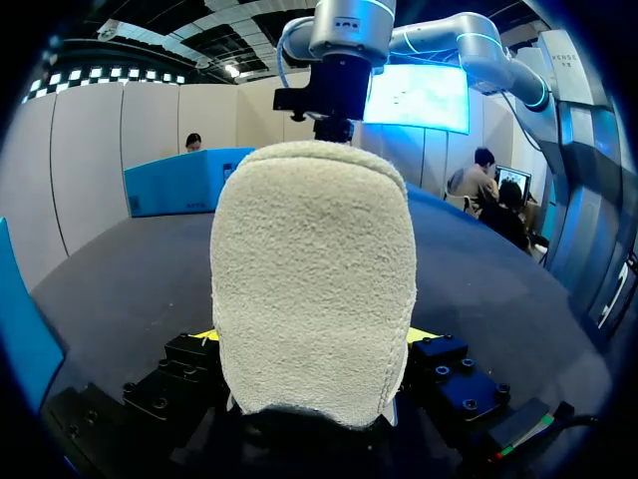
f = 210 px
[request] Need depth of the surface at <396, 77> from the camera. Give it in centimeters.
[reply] 140.0 cm.
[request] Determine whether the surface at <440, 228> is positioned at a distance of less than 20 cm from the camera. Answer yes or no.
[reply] No.
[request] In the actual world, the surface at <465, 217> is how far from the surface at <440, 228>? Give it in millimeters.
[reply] 168 mm.
